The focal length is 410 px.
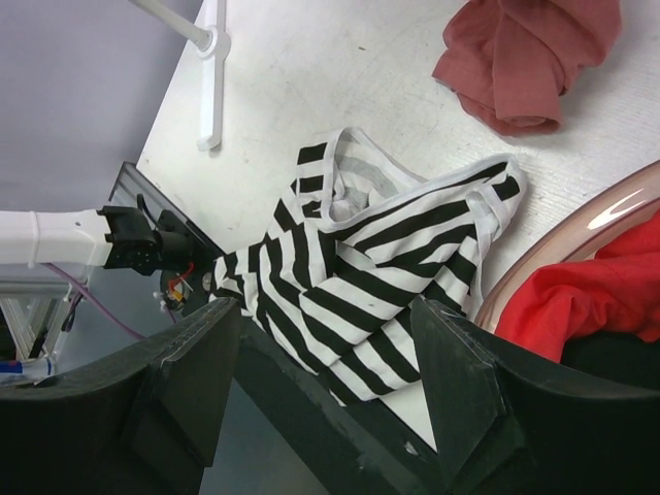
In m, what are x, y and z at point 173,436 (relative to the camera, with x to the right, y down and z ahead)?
(-0.032, 0.040, 0.084)

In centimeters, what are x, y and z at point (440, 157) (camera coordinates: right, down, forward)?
(12.4, -9.8, 44.6)

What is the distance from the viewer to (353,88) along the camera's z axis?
1.712ft

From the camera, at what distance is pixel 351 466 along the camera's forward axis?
46.7 cm

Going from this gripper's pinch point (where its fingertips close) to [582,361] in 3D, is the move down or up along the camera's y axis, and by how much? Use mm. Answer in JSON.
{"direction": "down", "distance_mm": 63}

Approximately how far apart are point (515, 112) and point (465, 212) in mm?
103

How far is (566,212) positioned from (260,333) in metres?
0.402

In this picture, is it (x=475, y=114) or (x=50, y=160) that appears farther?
(x=50, y=160)

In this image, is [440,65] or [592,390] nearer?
[592,390]

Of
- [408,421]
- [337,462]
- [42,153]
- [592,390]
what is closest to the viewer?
[592,390]

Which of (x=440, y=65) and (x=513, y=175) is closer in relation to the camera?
(x=513, y=175)

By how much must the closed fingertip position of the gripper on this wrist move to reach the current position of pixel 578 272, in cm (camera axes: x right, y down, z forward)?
(17.5, 0.0, 12.8)

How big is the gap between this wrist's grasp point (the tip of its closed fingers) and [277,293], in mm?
332

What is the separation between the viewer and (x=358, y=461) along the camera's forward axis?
46.3cm

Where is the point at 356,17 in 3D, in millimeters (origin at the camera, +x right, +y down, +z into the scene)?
(38, -302, 531)

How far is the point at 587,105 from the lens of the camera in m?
0.369

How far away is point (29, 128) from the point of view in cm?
69.1

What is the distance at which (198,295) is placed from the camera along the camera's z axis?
64.6cm

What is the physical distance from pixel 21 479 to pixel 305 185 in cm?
47.4

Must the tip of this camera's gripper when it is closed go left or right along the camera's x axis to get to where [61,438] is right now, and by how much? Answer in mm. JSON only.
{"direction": "left", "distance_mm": 31}

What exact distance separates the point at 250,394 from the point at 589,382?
1.818ft

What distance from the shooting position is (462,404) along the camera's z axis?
0.305 feet

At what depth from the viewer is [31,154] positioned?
2.350ft

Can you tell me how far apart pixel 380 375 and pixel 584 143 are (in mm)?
292

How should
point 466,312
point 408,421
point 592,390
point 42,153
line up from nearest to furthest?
1. point 592,390
2. point 466,312
3. point 408,421
4. point 42,153

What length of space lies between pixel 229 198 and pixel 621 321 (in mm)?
520

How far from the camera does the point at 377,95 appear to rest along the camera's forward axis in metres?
0.500
